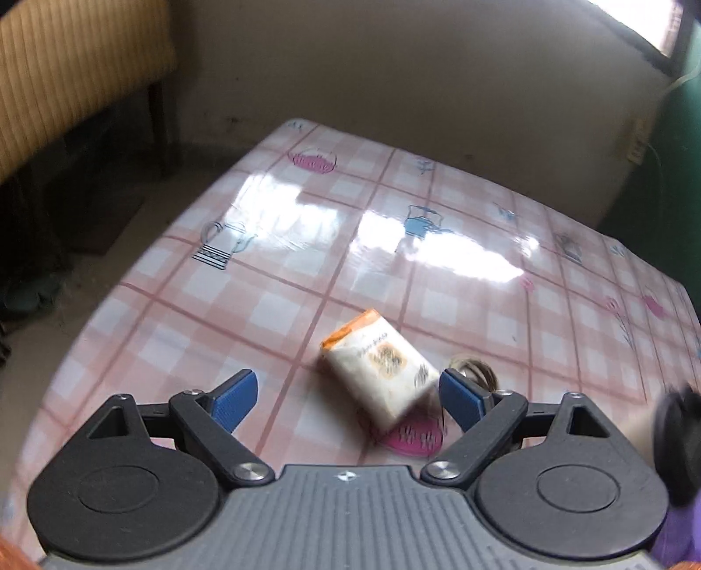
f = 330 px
<question>Tell me how far into the scene the surface at column 190, row 409 sits, measured from the camera. Round it. Say it as you would aloud.</question>
<answer>eight centimetres</answer>
<question>Would the glossy pink checked tablecloth at column 272, row 263 be farther from the viewpoint than the surface at column 120, row 257?</question>
<answer>no</answer>
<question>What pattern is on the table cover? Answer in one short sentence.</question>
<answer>It has pink and white checks with small printed drawings, such as jugs.</answer>
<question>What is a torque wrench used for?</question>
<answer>Tightening bolts to a set torque</answer>
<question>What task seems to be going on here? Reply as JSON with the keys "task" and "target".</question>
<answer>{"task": "reaching to pick up an item from the table", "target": "small white and orange packet"}</answer>
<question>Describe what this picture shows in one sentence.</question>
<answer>A black and grey gripper with blue finger pads is held open over a table with a pink and white checked cover, where a small white and orange packet is lying.</answer>
